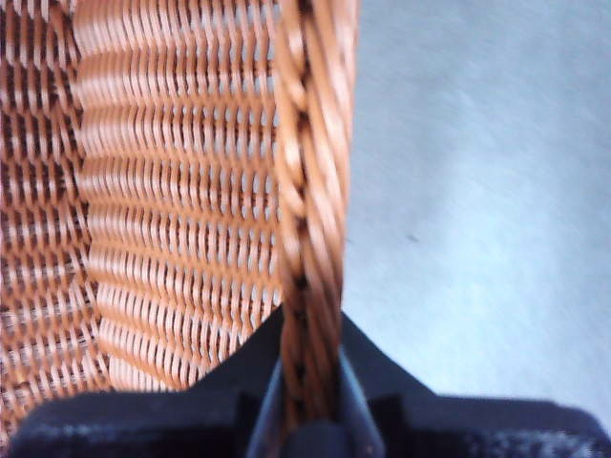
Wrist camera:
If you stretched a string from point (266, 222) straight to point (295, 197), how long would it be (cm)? about 8.4 cm
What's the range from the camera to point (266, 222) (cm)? about 16.9 cm
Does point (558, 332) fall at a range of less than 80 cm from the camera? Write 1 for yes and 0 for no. 1
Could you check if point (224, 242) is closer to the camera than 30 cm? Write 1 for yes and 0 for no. 1
